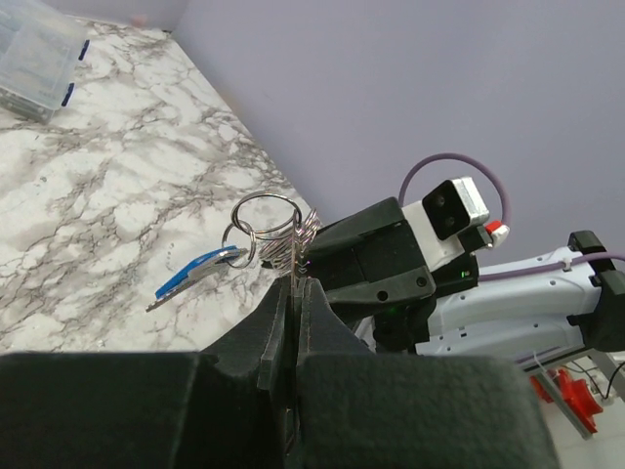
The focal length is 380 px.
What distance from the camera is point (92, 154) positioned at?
51.8cm

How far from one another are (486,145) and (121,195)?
607mm

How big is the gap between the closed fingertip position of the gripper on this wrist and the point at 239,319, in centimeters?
41.6

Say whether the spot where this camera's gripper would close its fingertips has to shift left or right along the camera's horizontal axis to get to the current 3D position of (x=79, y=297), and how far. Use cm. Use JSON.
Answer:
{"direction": "left", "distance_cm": 24.6}

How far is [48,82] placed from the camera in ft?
1.591

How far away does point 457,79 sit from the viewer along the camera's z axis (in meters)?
0.669

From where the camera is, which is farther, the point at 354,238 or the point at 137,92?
the point at 137,92

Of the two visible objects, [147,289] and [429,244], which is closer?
[429,244]

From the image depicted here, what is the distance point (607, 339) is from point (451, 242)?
263mm

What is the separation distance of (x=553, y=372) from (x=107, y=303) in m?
1.512

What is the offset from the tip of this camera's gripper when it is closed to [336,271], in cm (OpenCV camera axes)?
(2.2, 0.5, 14.3)

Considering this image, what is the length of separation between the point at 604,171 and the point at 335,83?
1.635 ft

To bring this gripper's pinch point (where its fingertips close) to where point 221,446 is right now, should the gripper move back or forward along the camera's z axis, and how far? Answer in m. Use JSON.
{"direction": "back", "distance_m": 0.101}

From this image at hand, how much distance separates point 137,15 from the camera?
0.749 meters

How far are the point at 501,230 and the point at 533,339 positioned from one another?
9.35 inches

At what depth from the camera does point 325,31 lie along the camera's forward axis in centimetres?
73.1

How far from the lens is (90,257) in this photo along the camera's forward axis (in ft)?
1.437

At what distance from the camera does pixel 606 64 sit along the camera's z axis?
22.79 inches

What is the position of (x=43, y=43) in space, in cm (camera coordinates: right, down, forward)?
(-37.1, -26.6, 51.5)

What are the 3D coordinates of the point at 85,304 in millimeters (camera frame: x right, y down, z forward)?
(-247, 70, 407)

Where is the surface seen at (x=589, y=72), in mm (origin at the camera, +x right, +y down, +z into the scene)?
(427, -260, 591)

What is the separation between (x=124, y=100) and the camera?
2.036 ft

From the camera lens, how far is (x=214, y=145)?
0.722 m

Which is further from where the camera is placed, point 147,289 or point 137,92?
point 137,92

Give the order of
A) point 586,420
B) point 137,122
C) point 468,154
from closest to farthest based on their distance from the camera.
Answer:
point 137,122
point 468,154
point 586,420

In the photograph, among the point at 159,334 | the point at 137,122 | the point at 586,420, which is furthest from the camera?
the point at 586,420

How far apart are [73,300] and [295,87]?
58.6cm
